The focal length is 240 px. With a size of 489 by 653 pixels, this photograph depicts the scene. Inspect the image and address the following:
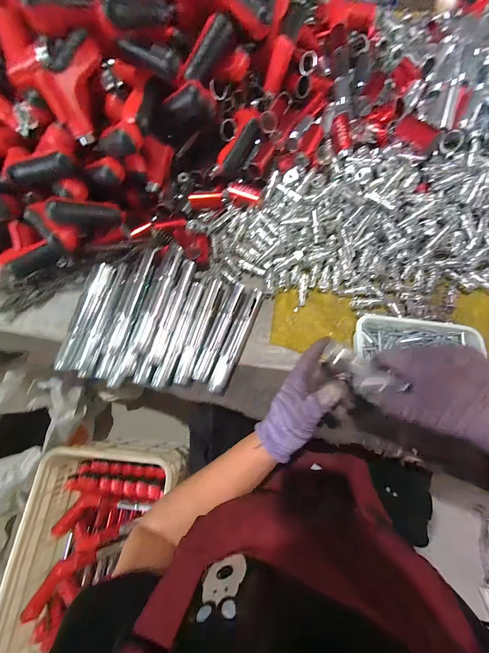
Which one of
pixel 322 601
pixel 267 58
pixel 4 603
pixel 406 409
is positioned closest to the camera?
pixel 322 601

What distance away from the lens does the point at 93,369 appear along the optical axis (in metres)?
0.366

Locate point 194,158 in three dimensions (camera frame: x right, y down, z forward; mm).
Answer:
(-122, -407, 584)

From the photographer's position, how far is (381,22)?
50.7 cm

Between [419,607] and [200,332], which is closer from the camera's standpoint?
[419,607]

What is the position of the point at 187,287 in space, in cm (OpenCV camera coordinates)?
(-9.6, -6.5, 40.3)

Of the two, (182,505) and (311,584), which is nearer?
(311,584)

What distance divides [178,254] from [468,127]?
495 millimetres

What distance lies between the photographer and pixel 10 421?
33.15 inches

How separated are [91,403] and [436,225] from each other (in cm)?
104.3

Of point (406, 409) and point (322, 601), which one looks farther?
point (406, 409)

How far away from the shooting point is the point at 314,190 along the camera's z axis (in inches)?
17.56

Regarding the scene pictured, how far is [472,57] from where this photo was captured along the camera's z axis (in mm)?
392

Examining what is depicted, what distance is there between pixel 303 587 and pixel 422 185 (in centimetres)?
53.2

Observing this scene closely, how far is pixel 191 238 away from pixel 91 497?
2.529 ft

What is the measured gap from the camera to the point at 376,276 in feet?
1.306

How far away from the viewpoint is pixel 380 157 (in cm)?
39.3

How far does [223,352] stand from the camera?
14.78 inches

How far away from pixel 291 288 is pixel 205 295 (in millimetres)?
151

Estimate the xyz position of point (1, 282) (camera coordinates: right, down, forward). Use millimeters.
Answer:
(-452, -81, 446)

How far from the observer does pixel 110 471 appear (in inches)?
27.30

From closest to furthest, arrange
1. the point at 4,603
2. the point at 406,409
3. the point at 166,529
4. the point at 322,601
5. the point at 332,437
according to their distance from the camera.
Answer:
the point at 322,601 < the point at 406,409 < the point at 166,529 < the point at 332,437 < the point at 4,603

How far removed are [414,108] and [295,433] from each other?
55.1 centimetres
